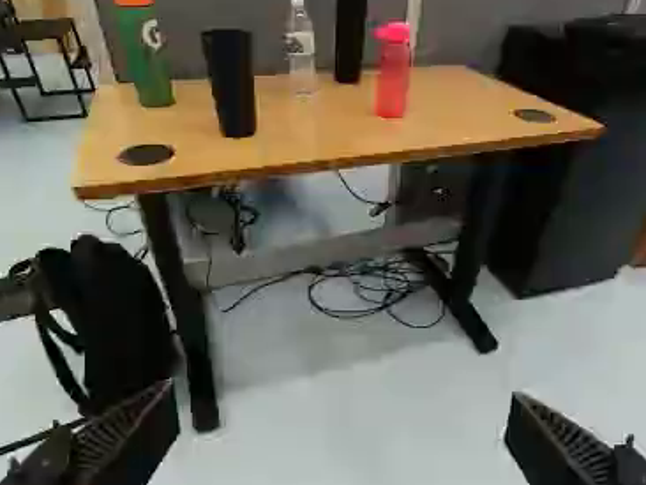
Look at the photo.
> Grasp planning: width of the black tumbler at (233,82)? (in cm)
About 8.0 cm across.
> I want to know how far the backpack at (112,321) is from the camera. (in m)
Close to 1.074 m.
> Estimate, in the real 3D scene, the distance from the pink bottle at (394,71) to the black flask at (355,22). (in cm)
That's roughly 28.0 cm.
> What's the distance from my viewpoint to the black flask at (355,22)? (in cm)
Roughly 106.9 cm.
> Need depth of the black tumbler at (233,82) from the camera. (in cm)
80.0 cm from the camera.
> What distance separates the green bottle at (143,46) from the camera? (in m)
Roughly 0.884 m.
